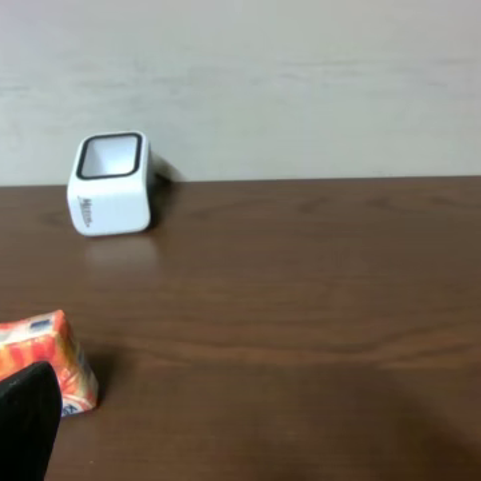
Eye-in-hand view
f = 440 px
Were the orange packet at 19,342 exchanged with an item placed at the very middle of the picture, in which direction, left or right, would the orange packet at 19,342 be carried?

right

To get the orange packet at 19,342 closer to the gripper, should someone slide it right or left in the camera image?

right

